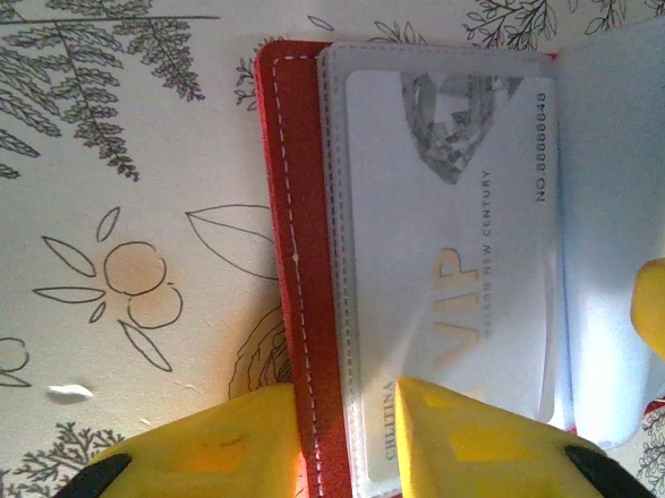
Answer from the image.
From the viewpoint of this photo, the spot at pixel column 147, row 130 is 8 centimeters away.
The card holder seen at column 292, row 196 sits 8 centimeters from the camera.
The spot at pixel column 470, row 403 sits 8 centimeters from the camera.
